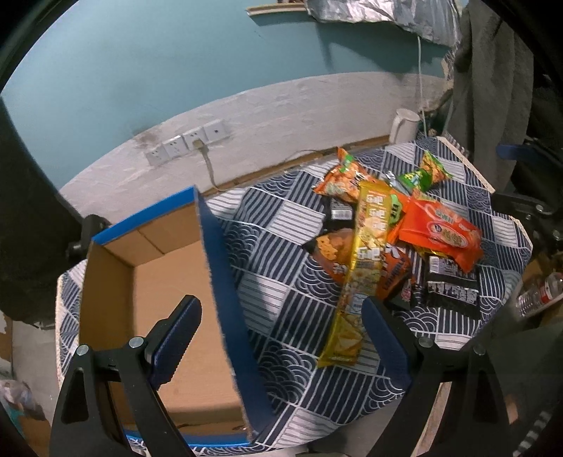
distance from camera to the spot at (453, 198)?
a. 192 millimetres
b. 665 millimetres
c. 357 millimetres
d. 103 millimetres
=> c
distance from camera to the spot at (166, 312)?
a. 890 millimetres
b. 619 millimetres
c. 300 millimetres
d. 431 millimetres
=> c
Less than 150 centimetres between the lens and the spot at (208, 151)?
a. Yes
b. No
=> a
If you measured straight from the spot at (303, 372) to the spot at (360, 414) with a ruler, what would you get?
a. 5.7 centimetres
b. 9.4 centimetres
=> b
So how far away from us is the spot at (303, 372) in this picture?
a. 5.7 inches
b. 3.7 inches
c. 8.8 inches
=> c
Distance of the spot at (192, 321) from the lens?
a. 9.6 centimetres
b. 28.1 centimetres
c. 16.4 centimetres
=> a
